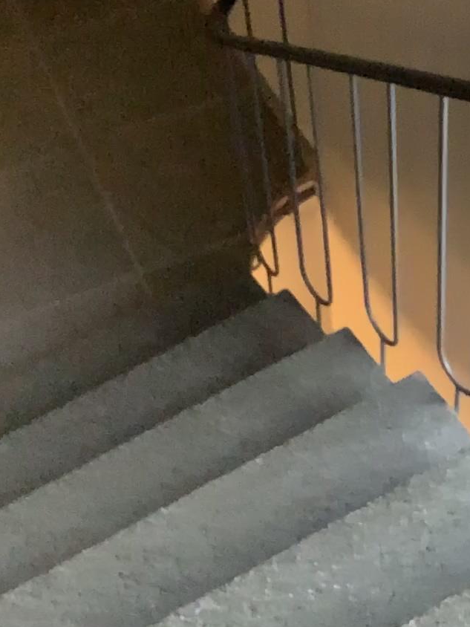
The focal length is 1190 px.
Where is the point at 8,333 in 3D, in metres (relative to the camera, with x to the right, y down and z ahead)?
(-0.69, 0.06, 3.73)

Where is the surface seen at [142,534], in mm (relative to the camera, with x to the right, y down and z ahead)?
(-193, 464, 2576)

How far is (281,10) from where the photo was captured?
3600 millimetres

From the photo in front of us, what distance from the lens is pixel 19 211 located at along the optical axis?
4.11 m

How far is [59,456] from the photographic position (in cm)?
309

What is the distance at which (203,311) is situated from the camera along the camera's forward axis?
3.59 metres

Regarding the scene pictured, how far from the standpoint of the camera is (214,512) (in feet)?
8.50

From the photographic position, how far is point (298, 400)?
289cm

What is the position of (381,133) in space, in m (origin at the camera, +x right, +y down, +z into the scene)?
(0.34, -0.42, 2.74)

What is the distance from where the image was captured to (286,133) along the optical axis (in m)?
2.98

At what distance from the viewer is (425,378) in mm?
2718

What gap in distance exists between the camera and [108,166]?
4.19 meters
